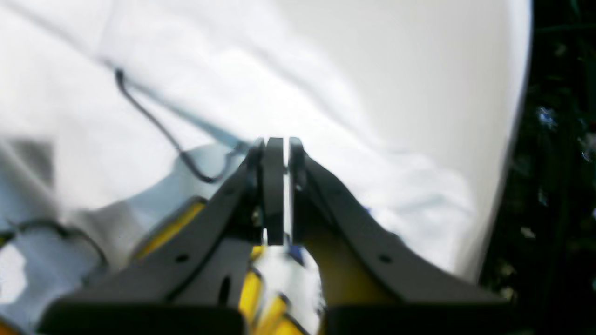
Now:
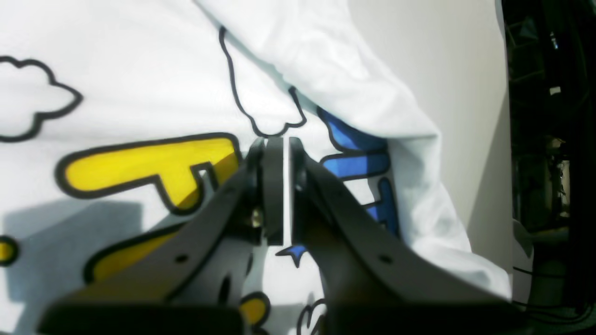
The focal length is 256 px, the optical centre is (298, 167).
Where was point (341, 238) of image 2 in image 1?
on the gripper
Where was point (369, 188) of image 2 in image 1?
hidden
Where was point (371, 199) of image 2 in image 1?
hidden
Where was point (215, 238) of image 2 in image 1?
on the gripper
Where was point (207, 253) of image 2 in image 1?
on the gripper
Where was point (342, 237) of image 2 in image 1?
on the gripper
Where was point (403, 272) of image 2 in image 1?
on the gripper
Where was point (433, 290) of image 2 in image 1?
on the gripper
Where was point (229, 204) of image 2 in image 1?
on the gripper
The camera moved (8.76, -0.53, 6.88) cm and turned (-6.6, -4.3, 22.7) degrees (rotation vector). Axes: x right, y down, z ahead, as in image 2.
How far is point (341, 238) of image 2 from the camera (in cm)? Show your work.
In image 1: it moves with the camera, so can't triangulate
Depth by eye ≈ 6.7 cm
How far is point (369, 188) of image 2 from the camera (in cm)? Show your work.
In image 1: hidden, so can't triangulate
Depth by eye ≈ 18.4 cm
